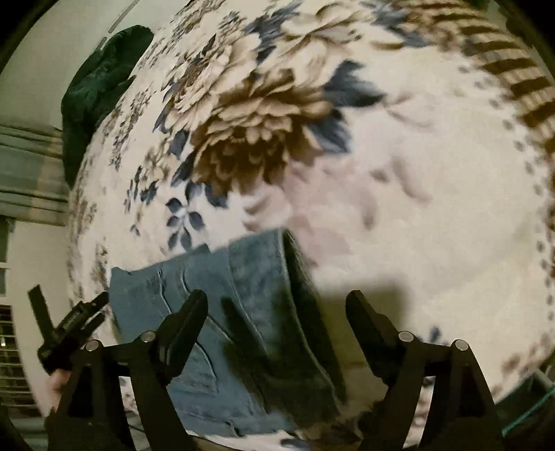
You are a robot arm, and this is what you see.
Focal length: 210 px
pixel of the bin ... Bin not found.
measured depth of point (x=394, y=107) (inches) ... 5
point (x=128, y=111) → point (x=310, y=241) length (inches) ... 25
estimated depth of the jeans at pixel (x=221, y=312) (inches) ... 7
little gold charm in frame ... No.
